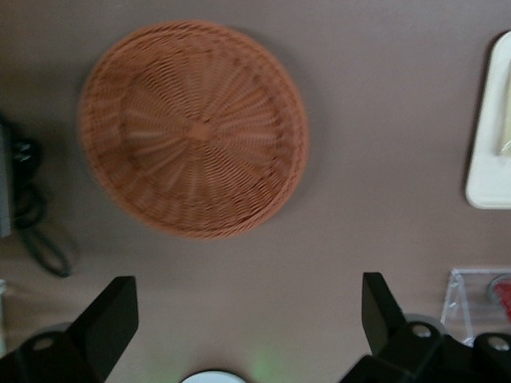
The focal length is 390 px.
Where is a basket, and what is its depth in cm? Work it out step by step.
Position in the image: (194, 121)
Opposite edges: (100, 62), (290, 195)
Span in the image = √((290 - 100)² + (195 - 62)²) = 232 px
Real span ≈ 29.6 cm
Distance = focal length × real span / span in the image = 390 × 29.6 / 232 = 49.8 cm
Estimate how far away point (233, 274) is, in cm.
62.5
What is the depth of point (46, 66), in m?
0.513
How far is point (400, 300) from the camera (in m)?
0.653
